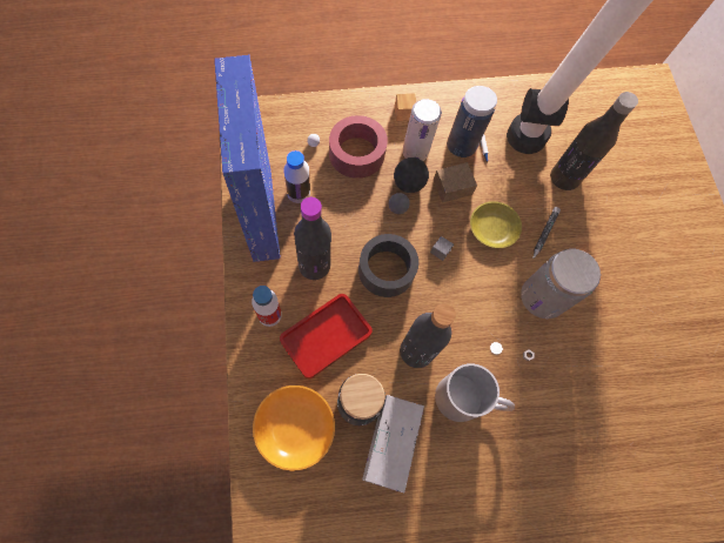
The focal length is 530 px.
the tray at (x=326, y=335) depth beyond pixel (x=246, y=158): 23.8 centimeters
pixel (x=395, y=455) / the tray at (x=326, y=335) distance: 23.8 centimeters
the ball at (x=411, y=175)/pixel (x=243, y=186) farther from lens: The ball at (x=411, y=175)
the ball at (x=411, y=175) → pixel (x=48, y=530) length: 130.0 centimeters
